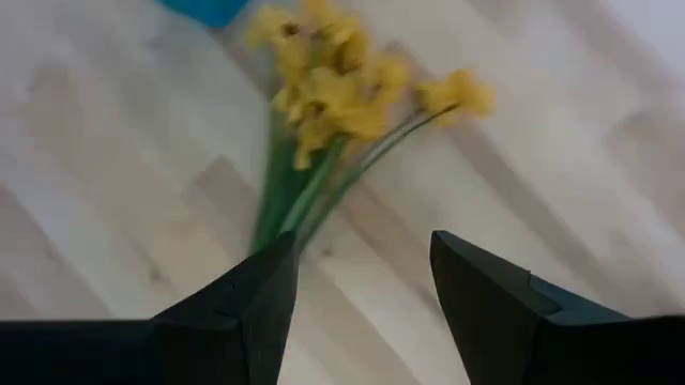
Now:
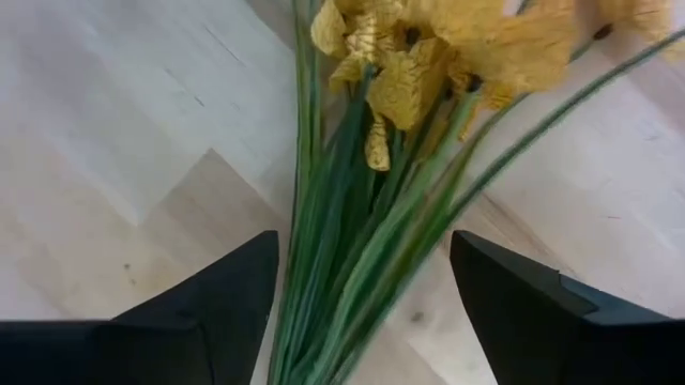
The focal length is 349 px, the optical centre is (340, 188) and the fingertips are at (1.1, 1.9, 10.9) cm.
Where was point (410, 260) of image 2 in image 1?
[322, 217]
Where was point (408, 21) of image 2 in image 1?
[320, 101]
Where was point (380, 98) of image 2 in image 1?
[304, 135]
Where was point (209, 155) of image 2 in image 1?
[220, 157]
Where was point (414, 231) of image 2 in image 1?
[324, 200]
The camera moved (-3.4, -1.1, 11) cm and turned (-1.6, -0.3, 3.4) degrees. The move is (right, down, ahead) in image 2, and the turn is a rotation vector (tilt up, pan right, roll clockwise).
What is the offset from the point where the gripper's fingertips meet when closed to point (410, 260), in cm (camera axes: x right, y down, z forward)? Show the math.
Match in image 1: (322, 217)
Lens distortion: small
With the camera's turn undone = (322, 217) rotated by (1.6, 0.3, -3.4) degrees = (325, 208)
Parallax in x = 325 - 410 = -85 px
Pixels from centre = 325 - 340 = -15 px
Depth = (focal length * move right - pixels from centre * move ahead) / parallax = (349 * (-3.4) - (-15) * 11) / (-85) = (-1186.6 - (-165)) / (-85) = -1021.6 / (-85) = 12.0 cm
Right of the camera = (x - centre x) * depth / focal length = (410 - 340) * 12.0 / 349 = 2.4 cm
Down from the camera = (y - centre y) * depth / focal length = (260 - 188) * 12.0 / 349 = 2.5 cm
From the fingertips = (right, down, depth) - fingertips = (2.4, 2.5, 12.0) - (1.1, 1.9, 10.9) = (1.3, 0.6, 1.1) cm
Between the fingers? maybe
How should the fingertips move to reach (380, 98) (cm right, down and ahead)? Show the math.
Match in image 1: (304, 135)
Lens distortion: small
With the camera's turn undone = (304, 135) rotated by (1.6, 0.3, -3.4) degrees = (302, 127)
Parallax in x = 302 - 380 = -78 px
Pixels from centre = 302 - 340 = -38 px
Depth = (focal length * move right - pixels from centre * move ahead) / parallax = (349 * (-3.4) - (-38) * 11) / (-78) = (-1186.6 - (-418)) / (-78) = -768.6 / (-78) = 9.9 cm
Right of the camera = (x - centre x) * depth / focal length = (380 - 340) * 9.9 / 349 = 1.1 cm
Down from the camera = (y - centre y) * depth / focal length = (98 - 188) * 9.9 / 349 = -2.6 cm
From the fingertips = (right, down, depth) - fingertips = (1.1, -2.6, 9.9) - (1.1, 1.9, 10.9) = (0.0, -4.5, -1.0) cm
Between the fingers? no
